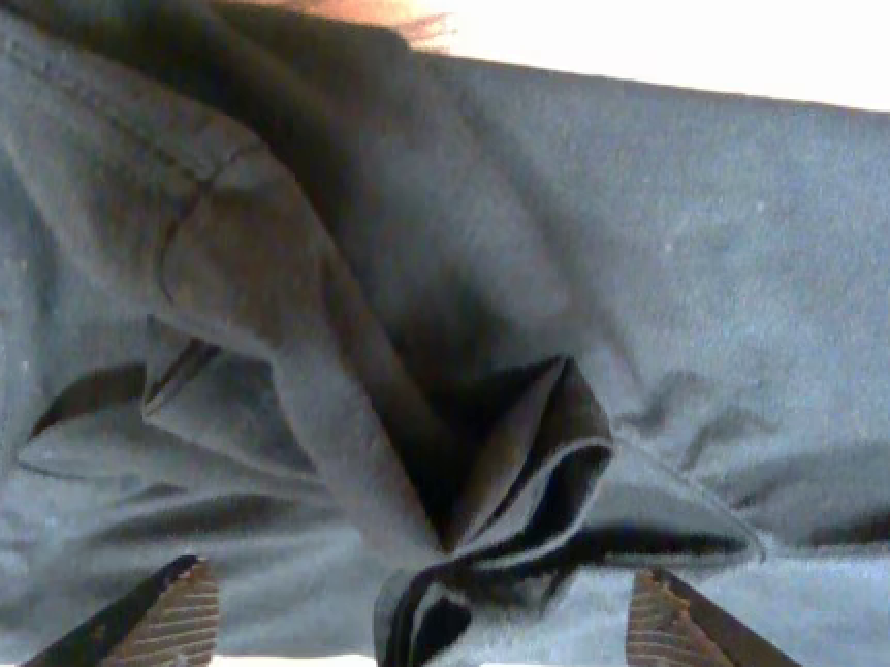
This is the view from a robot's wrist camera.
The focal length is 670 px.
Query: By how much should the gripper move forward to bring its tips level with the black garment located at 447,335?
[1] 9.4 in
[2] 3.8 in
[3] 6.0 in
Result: 2
